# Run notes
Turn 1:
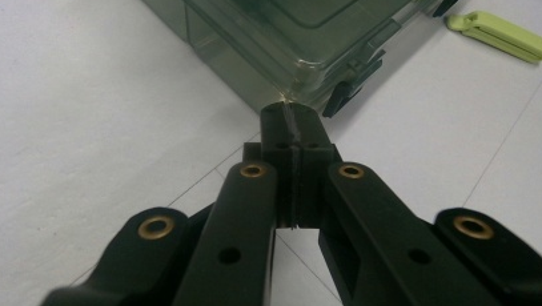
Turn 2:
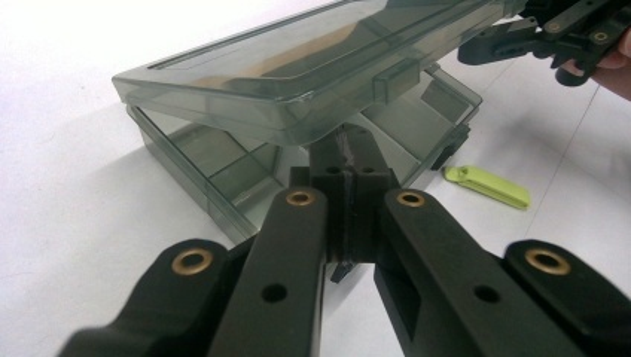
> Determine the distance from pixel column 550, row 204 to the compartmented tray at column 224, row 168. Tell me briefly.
Around 25.1 centimeters, point to point.
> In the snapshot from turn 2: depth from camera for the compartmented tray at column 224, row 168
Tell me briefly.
The camera is 15.3 centimeters from the compartmented tray at column 224, row 168.
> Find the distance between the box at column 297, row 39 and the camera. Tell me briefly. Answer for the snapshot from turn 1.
The depth is 9.9 centimeters.
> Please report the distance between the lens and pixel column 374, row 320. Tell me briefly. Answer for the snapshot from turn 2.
It's 16.9 centimeters away.
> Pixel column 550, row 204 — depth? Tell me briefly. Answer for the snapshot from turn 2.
Depth: 25.4 centimeters.
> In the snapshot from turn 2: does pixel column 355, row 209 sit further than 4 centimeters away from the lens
yes
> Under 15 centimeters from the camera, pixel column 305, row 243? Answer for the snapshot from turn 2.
yes
